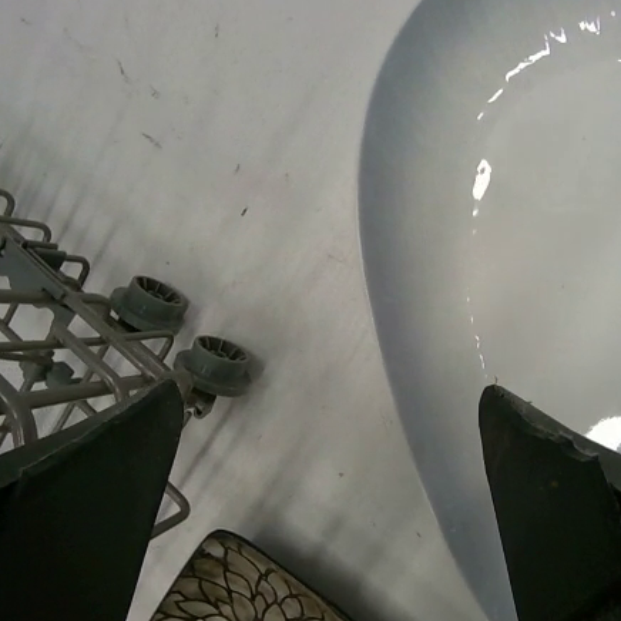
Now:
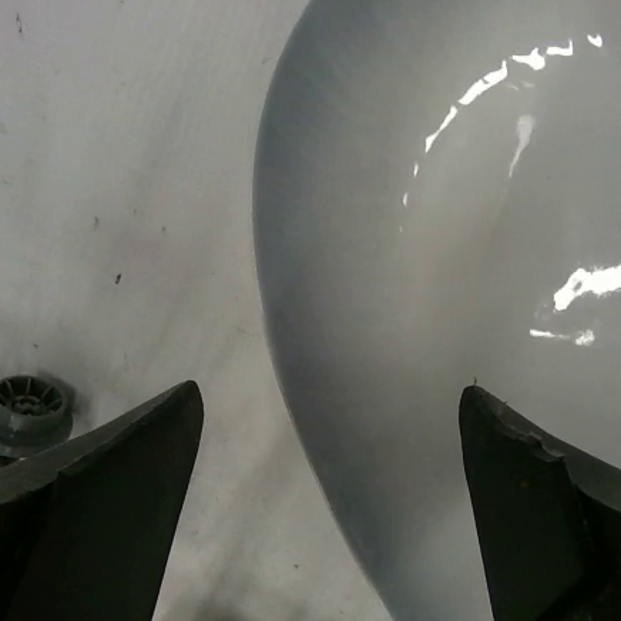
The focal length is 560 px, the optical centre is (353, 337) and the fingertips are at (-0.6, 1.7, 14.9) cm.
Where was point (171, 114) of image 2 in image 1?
[309, 92]
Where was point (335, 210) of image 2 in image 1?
[415, 160]
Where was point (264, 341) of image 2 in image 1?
[349, 265]
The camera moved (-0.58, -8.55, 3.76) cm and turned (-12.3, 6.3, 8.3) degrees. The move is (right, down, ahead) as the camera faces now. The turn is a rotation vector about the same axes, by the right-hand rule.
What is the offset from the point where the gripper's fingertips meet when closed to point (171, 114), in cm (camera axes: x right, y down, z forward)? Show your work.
In image 1: (309, 92)
Lens distortion: small
Corrected for the turn = (309, 92) rotated by (12.3, -6.3, -8.3) degrees = (186, -60)
Disparity in y = -60 - 114 = -174 px
Pixels from centre = -60 - 337 = -397 px
Depth = (focal length × move down - pixels from centre × move ahead) / disparity = (560 × (-8.55) - (-397) × 3.76) / (-174) = (-4788 - (-1492.72)) / (-174) = -3295.28 / (-174) = 18.9 cm
Right of the camera = (x - centre x) × depth / focal length = (171 - 353) × 18.9 / 560 = -6.1 cm
Down from the camera = (y - centre y) × depth / focal length = (114 - 337) × 18.9 / 560 = -7.5 cm
Offset = (right, down, depth) - fingertips = (-6.1, -7.5, 18.9) - (-0.6, 1.7, 14.9) = (-5.5, -9.2, 4.0) cm
Between the fingers? no
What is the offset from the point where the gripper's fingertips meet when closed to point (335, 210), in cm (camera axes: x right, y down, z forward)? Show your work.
In image 1: (415, 160)
Lens distortion: small
Corrected for the turn = (415, 160) rotated by (12.3, -6.3, -8.3) degrees = (318, 14)
Disparity in y = 14 - 210 = -196 px
Pixels from centre = 14 - 337 = -323 px
Depth = (focal length × move down - pixels from centre × move ahead) / disparity = (560 × (-8.55) - (-323) × 3.76) / (-196) = (-4788 - (-1214.48)) / (-196) = -3573.52 / (-196) = 18.2 cm
Right of the camera = (x - centre x) × depth / focal length = (335 - 353) × 18.2 / 560 = -0.6 cm
Down from the camera = (y - centre y) × depth / focal length = (210 - 337) × 18.2 / 560 = -4.1 cm
Offset = (right, down, depth) - fingertips = (-0.6, -4.1, 18.2) - (-0.6, 1.7, 14.9) = (0.0, -5.8, 3.3) cm
Between the fingers? no
